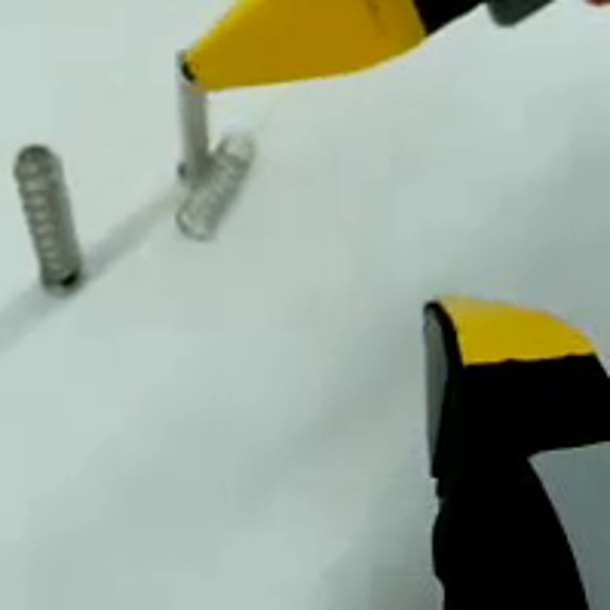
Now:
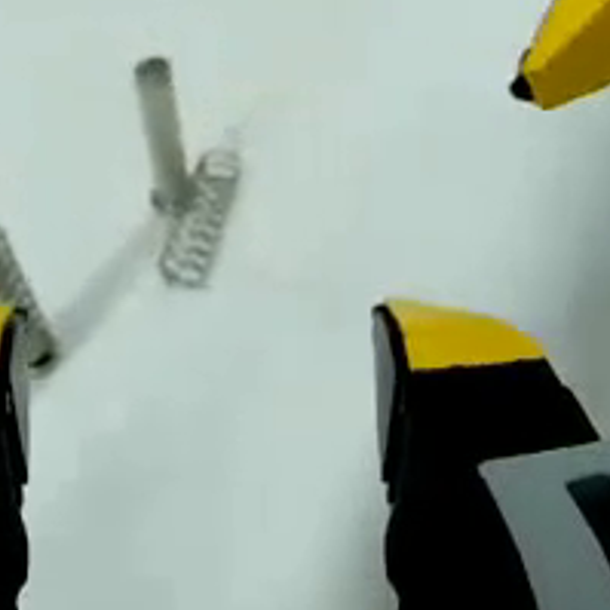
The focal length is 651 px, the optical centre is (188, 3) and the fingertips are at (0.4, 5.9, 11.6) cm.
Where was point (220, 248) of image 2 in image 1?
[229, 212]
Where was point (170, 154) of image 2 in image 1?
[196, 135]
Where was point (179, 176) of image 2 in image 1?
[201, 152]
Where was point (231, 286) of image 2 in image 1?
[234, 242]
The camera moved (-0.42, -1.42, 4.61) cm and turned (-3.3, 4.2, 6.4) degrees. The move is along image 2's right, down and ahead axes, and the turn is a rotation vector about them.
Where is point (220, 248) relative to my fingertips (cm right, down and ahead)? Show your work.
Match in image 1: (229, 212)
Lens distortion: significant, but it mostly cancels in the depth
Without the rotation = (229, 212) rotated by (3.3, -4.2, -6.4) degrees = (202, 168)
Parallax in y = 168 - 248 = -80 px
Pixels from centre = 168 - 3 = 165 px
Depth = (focal length × move down - pixels from centre × move ahead) / parallax = (651 × (-1.42) - 165 × 4.61) / (-80) = (-924.42 - 760.65) / (-80) = -1685.07 / (-80) = 21.1 cm
Right of the camera ≈ 1.1 cm
Down from the camera ≈ 8.4 cm
From the fingertips = (right, down, depth) - fingertips = (1.1, 8.4, 21.1) - (0.4, 5.9, 11.6) = (0.7, 2.5, 9.5) cm
If I closed now, would that point be between the fingertips? no
